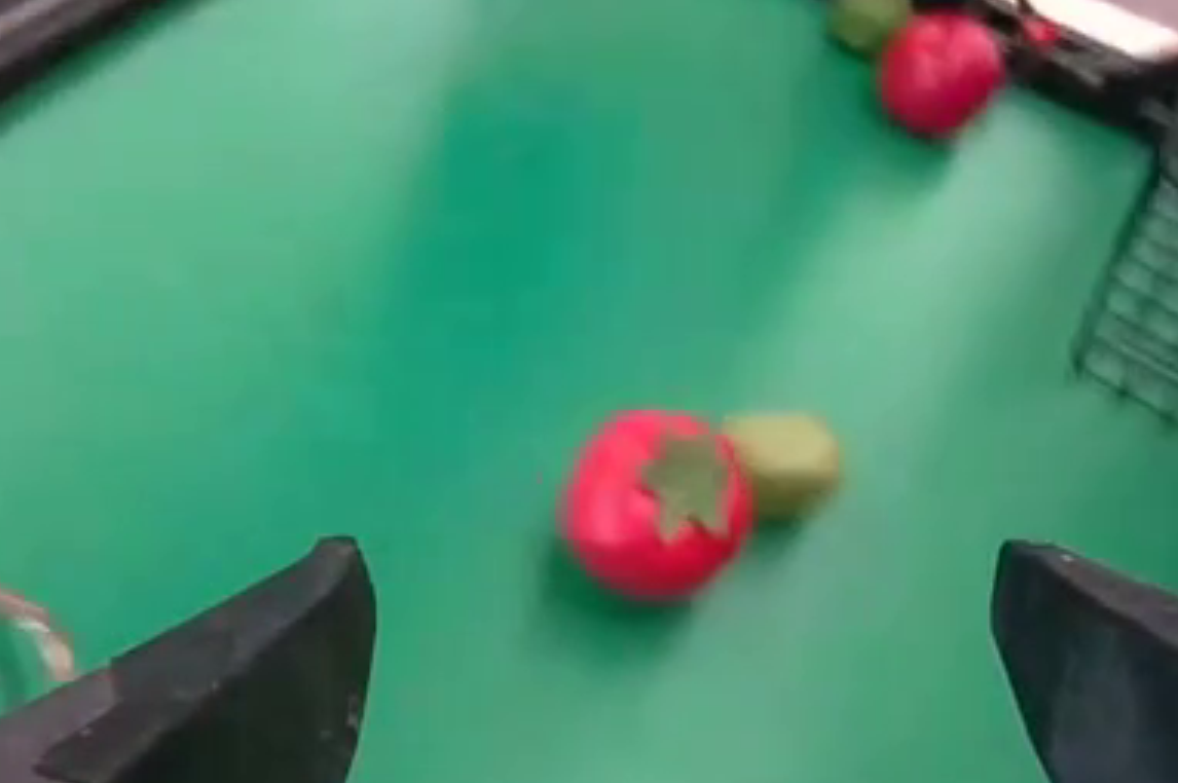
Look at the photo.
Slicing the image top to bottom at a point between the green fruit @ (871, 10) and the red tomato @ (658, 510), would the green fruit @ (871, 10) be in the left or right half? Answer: Right
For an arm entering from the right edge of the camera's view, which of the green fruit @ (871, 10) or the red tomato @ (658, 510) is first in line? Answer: The green fruit
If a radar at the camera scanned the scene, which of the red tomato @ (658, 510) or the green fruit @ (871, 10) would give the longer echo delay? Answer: The green fruit
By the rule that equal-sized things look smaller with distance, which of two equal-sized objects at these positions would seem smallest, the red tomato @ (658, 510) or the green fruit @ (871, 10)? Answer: The green fruit
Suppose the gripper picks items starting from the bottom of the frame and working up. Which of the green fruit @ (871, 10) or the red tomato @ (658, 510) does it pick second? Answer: The green fruit
